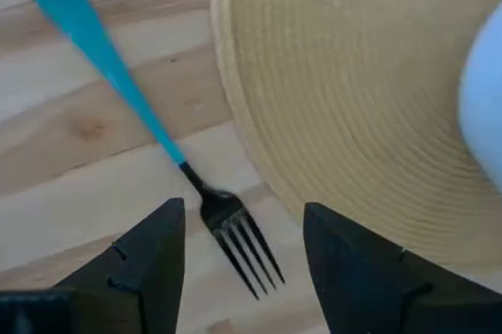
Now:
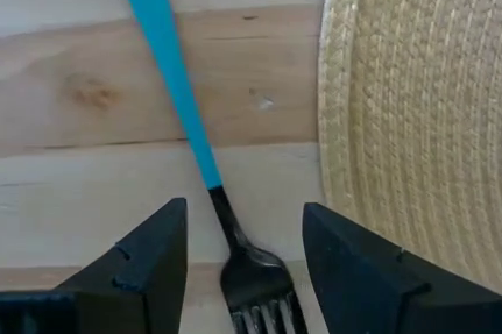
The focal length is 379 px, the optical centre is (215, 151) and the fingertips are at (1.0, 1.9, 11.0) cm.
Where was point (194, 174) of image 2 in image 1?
[166, 159]
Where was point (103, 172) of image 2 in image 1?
[109, 174]
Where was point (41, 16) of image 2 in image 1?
[44, 91]
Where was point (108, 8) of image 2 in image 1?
[85, 77]
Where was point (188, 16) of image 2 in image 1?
[137, 68]
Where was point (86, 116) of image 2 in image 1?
[89, 143]
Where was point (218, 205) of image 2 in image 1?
[187, 173]
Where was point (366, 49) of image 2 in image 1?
[245, 63]
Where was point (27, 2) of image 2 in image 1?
[34, 86]
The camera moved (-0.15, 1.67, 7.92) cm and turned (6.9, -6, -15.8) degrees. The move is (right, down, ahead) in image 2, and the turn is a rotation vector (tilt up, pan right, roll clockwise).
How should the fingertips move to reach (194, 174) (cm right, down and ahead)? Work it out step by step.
Match in image 1: (166, 159)
Lens distortion: small
Corrected for the turn = (166, 159) rotated by (-6.9, 6, 15.8) degrees = (199, 196)
Parallax in y = 196 - 174 = 22 px
Pixels from centre = 196 - 151 = 45 px
Depth = (focal length · move down - pixels from centre · move ahead) / parallax = (379 · 1.67 - 45 · 7.92) / 22 = (632.93 - 356.4) / 22 = 276.53 / 22 = 12.6 cm
Right of the camera = (x - centre x) · depth / focal length = (194 - 215) · 12.6 / 379 = -0.7 cm
Down from the camera = (y - centre y) · depth / focal length = (174 - 151) · 12.6 / 379 = 0.8 cm
Offset = (right, down, depth) - fingertips = (-0.7, 0.8, 12.6) - (1.0, 1.9, 11.0) = (-1.7, -1.1, 1.6) cm
Would closing now pinch that exact spot? no
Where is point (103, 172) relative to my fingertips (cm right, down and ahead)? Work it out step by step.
Match in image 1: (109, 174)
Lens distortion: small
Corrected for the turn = (109, 174) rotated by (-6.9, 6, 15.8) degrees = (141, 195)
Parallax in x = 141 - 103 = 38 px
Pixels from centre = 141 - 215 = -74 px
Depth = (focal length · move right - pixels from centre · move ahead) / parallax = (379 · (-0.15) - (-74) · 7.92) / 38 = (-56.85 - (-586.08)) / 38 = 529.23 / 38 = 13.9 cm
Right of the camera = (x - centre x) · depth / focal length = (103 - 215) · 13.9 / 379 = -4.1 cm
Down from the camera = (y - centre y) · depth / focal length = (172 - 151) · 13.9 / 379 = 0.8 cm
Offset = (right, down, depth) - fingertips = (-4.1, 0.8, 13.9) - (1.0, 1.9, 11.0) = (-5.1, -1.1, 2.9) cm
Would closing now pinch that exact spot? no
